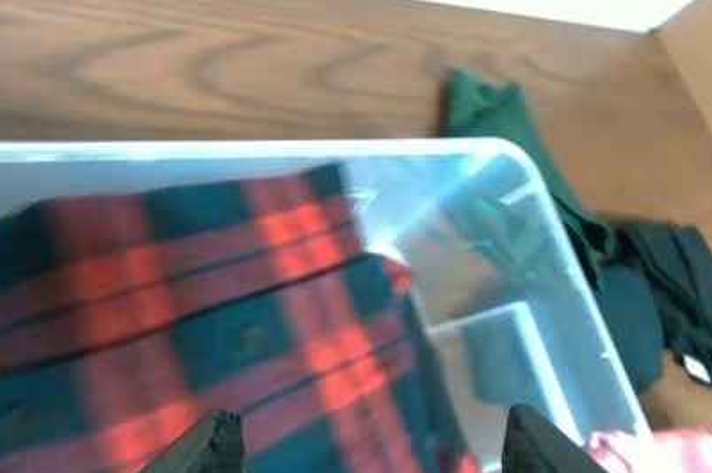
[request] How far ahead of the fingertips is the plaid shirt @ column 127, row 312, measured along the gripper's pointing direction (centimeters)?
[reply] 10.2 cm in the pointing direction.
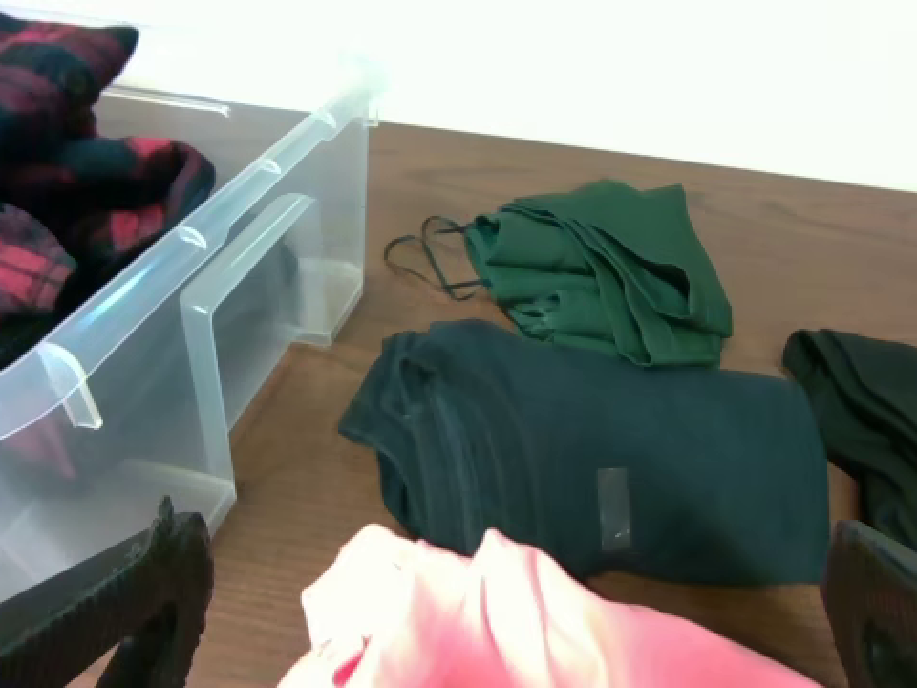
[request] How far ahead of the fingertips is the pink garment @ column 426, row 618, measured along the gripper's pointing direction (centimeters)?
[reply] 5.4 cm in the pointing direction.
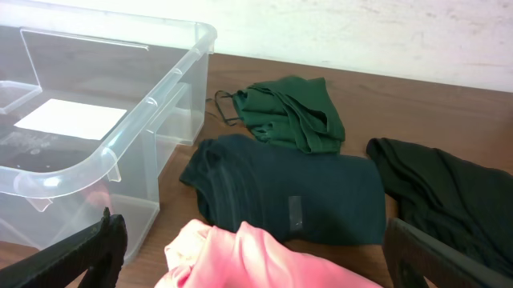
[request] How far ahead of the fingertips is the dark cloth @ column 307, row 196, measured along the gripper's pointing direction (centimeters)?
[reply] 14.4 cm in the pointing direction.
